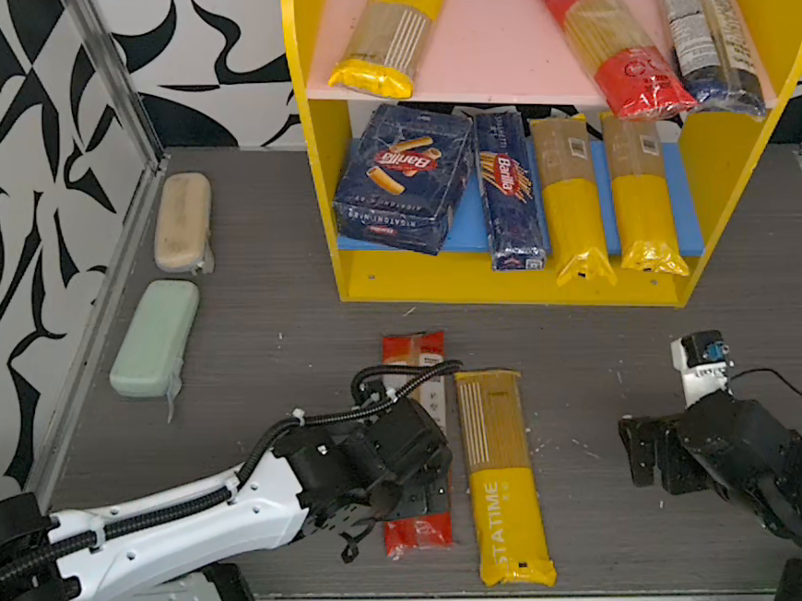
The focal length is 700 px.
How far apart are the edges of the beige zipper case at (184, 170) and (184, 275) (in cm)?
18.2
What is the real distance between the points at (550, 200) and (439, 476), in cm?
39.2
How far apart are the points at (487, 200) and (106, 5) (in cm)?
65.7
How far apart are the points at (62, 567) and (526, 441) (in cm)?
56.4
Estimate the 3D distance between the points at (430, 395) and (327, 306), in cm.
21.5
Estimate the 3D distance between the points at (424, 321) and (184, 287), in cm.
34.8
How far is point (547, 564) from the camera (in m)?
0.796
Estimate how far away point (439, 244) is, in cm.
89.7
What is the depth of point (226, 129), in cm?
124.2
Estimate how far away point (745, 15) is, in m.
0.807
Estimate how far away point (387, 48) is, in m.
0.713
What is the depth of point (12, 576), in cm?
40.9
